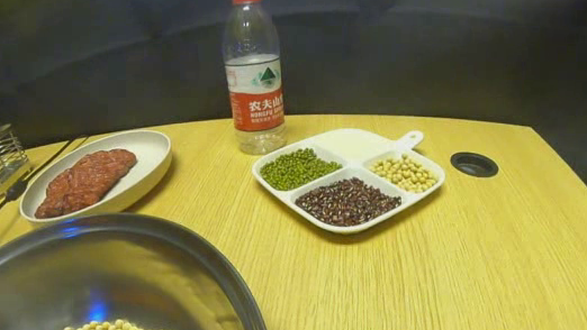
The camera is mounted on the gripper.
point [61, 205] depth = 35 cm
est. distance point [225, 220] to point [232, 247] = 4 cm
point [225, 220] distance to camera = 32 cm
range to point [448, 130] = 45 cm
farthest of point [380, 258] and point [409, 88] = Point [409, 88]
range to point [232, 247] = 29 cm
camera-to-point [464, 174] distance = 36 cm
